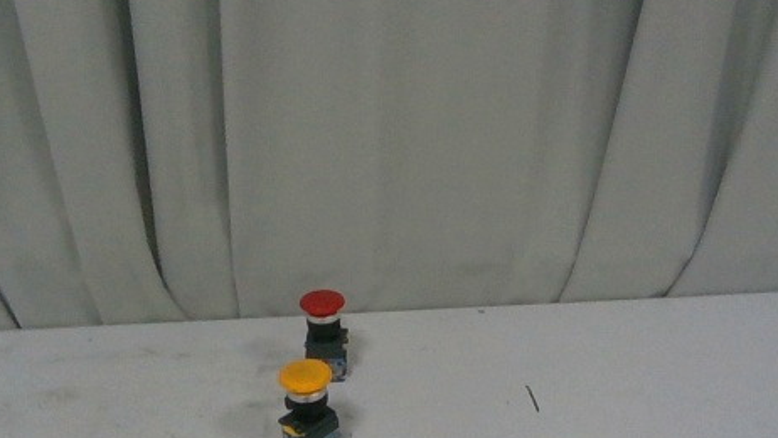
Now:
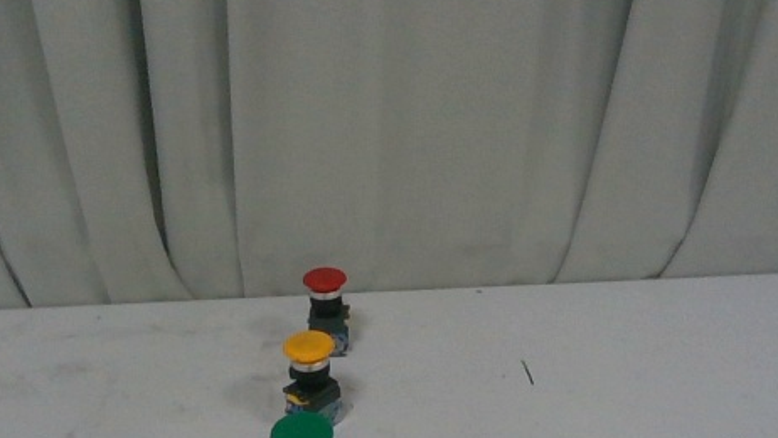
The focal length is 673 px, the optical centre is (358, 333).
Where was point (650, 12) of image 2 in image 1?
[659, 26]
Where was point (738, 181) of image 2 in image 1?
[748, 198]
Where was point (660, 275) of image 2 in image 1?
[668, 294]
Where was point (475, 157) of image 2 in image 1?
[478, 174]
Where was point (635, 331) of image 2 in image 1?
[643, 353]
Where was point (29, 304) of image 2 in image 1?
[18, 325]
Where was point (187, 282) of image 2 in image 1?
[181, 302]
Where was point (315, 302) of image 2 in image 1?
[313, 326]
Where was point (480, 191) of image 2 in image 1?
[483, 209]
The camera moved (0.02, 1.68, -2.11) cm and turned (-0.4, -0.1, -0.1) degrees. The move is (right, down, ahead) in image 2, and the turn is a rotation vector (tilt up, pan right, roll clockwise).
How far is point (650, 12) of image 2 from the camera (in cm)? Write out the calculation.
Same point in image 1: (659, 26)
Lens distortion: small
With the camera's turn undone = (659, 26) rotated by (0.4, 0.1, 0.1) degrees = (662, 21)
Disparity in x = 662 − 650 = 12 px
Pixels from centre = 662 − 358 = 304 px
Depth = (focal length × move right − pixels from centre × move ahead) ÷ disparity = (673 × 0.02 − 304 × (-2.11)) ÷ 12 = (13.46 − (-641.44)) ÷ 12 = 654.9 ÷ 12 = 54.6 cm
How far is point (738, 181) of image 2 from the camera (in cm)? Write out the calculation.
Same point in image 1: (748, 198)
Lens distortion: small
With the camera's turn undone = (748, 198) rotated by (0.4, 0.1, 0.1) degrees = (750, 194)
Disparity in y = 194 − 181 = 13 px
Pixels from centre = 194 − 333 = -139 px
Depth = (focal length × move down − pixels from centre × move ahead) ÷ disparity = (673 × 1.68 − (-139) × (-2.11)) ÷ 13 = (1130.64 − 293.29) ÷ 13 = 837.35 ÷ 13 = 64.4 cm
